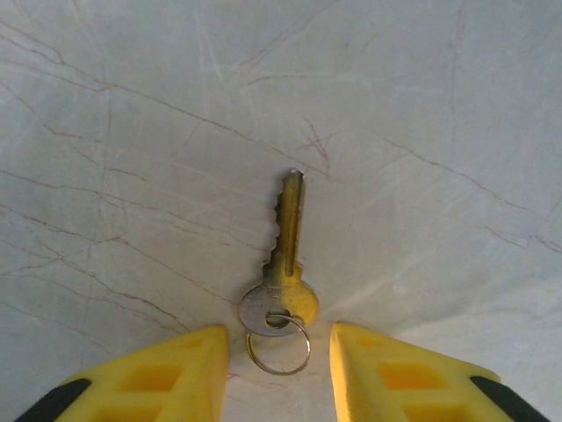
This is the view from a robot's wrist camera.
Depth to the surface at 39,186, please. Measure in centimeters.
It's roughly 7.2 cm from the lens.
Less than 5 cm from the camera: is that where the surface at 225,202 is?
No
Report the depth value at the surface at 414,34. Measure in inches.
It's 2.4 in away.
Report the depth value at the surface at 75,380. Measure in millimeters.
Maybe 63 mm.
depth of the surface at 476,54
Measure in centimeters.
The depth is 6.2 cm.
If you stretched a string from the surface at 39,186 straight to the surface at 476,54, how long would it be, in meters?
It comes to 0.090 m.
